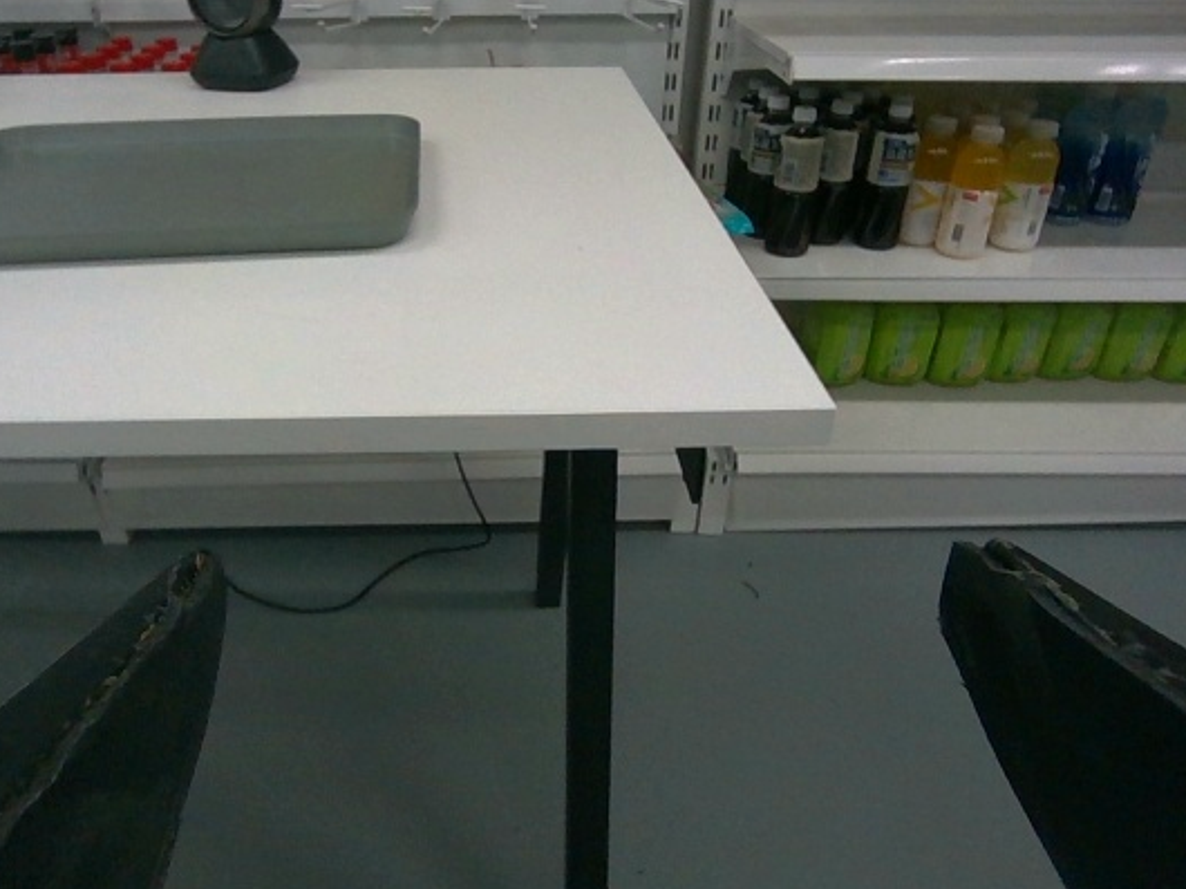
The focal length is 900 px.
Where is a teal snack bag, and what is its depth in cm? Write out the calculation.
Position in the image: (905, 328)
Endpoints: (870, 337), (932, 349)
Span in pixels = sqrt((932 - 870)^2 + (349 - 337)^2) = 63 px
Physical span: about 10.1 cm
Depth = focal length * physical span / span in pixels = 900 * 10.1 / 63 = 144.3 cm
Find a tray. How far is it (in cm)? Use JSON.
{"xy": [347, 182], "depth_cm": 66.0}
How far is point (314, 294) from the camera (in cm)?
50.7
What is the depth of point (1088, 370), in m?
1.492
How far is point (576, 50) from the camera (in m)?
1.429
